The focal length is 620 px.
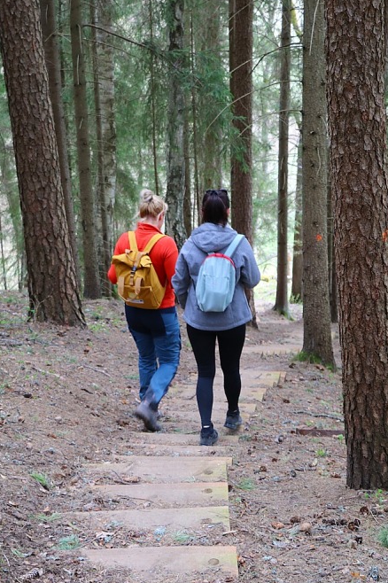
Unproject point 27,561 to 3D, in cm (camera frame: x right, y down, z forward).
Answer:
(-85, 137, 316)

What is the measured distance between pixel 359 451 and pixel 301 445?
1.74 metres

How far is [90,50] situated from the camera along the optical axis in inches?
601

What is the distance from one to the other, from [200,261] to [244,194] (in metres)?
7.60

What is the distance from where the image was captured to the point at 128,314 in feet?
19.7

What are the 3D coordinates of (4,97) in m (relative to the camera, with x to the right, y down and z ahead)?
(-5.15, -5.30, 16.67)

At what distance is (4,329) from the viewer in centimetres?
820

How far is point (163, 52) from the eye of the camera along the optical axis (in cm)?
1194

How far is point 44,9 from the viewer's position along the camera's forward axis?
11007 mm

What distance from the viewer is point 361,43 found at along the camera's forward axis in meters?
3.71

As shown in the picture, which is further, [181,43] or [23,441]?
[181,43]

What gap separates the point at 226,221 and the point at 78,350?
356cm

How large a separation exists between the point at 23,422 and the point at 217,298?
1.84 meters

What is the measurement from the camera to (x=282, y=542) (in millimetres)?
3440

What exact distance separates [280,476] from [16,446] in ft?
6.39

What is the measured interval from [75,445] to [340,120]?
10.5 feet

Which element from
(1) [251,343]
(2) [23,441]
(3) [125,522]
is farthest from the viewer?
(1) [251,343]

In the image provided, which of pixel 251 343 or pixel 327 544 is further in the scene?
pixel 251 343

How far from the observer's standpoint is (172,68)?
1195cm

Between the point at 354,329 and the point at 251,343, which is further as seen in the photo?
the point at 251,343

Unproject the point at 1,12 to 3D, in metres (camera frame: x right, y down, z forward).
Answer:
(-2.52, -3.64, 7.97)

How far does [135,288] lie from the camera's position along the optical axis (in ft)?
18.5

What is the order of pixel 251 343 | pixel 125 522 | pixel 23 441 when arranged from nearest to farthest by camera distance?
pixel 125 522, pixel 23 441, pixel 251 343
